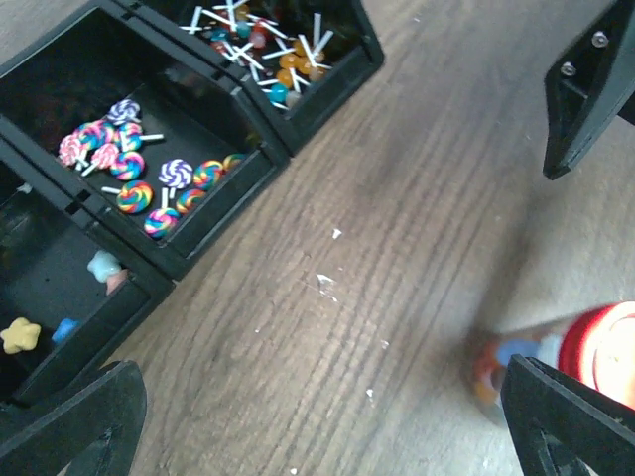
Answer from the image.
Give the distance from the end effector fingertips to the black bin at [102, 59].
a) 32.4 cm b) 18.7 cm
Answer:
a
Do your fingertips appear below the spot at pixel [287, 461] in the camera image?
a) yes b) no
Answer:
b
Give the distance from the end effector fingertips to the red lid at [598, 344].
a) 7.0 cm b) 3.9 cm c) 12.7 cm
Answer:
c
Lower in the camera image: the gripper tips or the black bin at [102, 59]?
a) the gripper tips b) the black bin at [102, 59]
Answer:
a
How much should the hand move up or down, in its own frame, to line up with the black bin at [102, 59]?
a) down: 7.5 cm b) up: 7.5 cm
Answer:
b
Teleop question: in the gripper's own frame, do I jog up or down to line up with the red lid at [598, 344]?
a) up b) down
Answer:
b
